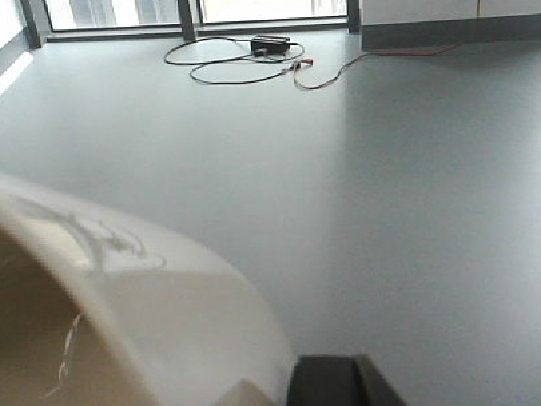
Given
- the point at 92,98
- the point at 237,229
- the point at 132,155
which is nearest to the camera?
the point at 237,229

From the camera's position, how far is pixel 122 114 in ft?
8.815

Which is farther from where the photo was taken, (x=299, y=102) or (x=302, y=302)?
(x=299, y=102)

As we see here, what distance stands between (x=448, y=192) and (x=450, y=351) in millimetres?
635

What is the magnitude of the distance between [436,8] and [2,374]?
2.891 meters

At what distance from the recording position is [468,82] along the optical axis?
2.569m

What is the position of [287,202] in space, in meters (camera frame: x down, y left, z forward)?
(-0.002, -0.053, 2.031)

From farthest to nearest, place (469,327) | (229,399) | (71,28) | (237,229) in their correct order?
(71,28), (237,229), (469,327), (229,399)

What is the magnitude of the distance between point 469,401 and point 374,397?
1.363 metres

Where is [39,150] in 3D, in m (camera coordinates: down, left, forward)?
(-0.200, 0.876, 2.502)

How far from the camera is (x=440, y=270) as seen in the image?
5.565ft

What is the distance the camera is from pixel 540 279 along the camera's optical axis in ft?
5.329

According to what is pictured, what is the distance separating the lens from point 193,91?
279.1cm

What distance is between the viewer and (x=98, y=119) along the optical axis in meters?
2.665

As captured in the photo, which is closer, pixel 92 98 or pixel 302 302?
pixel 302 302

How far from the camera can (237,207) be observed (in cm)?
203.4

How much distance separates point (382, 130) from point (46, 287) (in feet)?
7.312

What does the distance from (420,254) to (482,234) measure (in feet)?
0.616

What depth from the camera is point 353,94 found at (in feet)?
8.508

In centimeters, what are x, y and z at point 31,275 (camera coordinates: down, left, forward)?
(1.8, 5.9, 16.3)

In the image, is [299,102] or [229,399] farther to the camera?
[299,102]

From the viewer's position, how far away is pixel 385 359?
1467 millimetres

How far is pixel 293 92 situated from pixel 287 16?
0.777 meters
